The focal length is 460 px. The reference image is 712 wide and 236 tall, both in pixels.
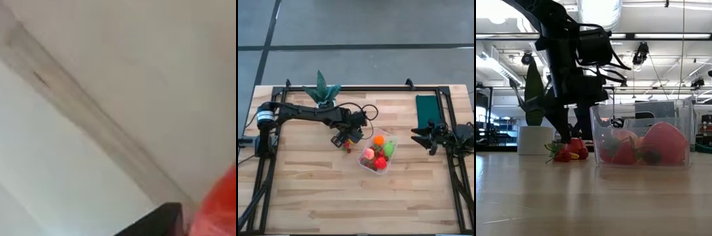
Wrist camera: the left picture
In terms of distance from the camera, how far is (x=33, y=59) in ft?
0.555

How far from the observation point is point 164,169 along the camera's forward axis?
0.506 ft

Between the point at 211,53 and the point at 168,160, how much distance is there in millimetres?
39

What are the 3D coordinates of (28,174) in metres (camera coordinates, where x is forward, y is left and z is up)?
(0.182, 0.032, -0.021)

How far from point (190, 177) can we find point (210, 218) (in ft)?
0.122

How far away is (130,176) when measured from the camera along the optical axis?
0.162m

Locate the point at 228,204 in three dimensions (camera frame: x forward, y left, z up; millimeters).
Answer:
(112, -28, -22)

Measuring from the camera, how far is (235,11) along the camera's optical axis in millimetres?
132

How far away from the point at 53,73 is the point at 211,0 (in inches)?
2.41

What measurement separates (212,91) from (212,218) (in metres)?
0.044

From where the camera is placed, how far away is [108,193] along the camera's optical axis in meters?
0.168

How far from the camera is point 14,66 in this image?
0.173 m

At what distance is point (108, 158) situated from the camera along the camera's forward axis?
0.539 ft

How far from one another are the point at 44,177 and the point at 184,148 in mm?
58

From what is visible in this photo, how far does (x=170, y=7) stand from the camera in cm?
14.1

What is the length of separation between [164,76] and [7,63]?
0.193 feet

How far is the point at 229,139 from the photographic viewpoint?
5.55 inches

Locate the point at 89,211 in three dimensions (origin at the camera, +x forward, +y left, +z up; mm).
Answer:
(174, 10, -34)
